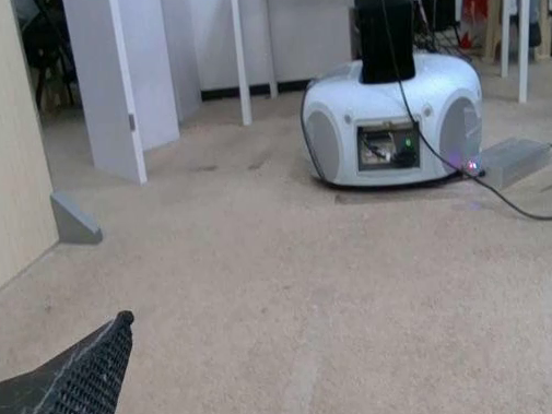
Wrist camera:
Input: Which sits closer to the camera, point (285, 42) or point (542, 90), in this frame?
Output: It's point (542, 90).
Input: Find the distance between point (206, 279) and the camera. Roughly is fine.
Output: 117 centimeters, roughly.
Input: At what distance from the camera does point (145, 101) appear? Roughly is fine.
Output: Around 214 centimeters.
